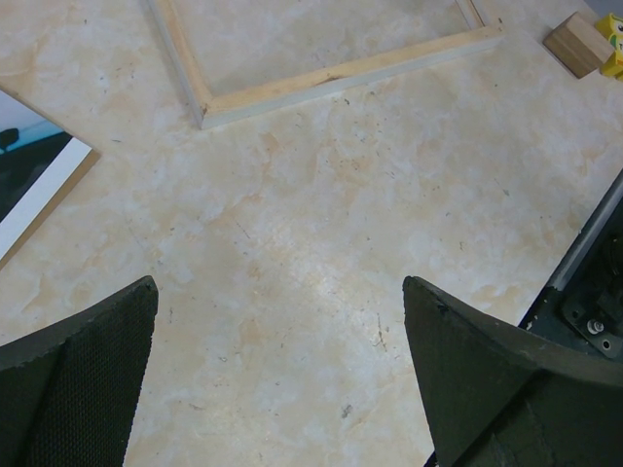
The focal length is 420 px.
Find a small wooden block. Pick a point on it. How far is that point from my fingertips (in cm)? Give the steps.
Where the fingertips would meet: at (280, 288), depth ~ 14.9 cm
Small wooden block: at (575, 43), depth ~ 44.8 cm
Ahead = object depth - fingertip depth = 44.8 - 14.9 = 29.9 cm
Right of the fingertips ~ 31.8 cm
Down from the fingertips ~ -22.4 cm
Distance = sqrt(ahead**2 + right**2 + down**2) = sqrt(29.9**2 + 31.8**2 + (-22.4)**2) = 49.1 cm
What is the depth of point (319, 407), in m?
0.33
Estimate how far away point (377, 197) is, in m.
0.38
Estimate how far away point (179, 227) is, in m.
0.33
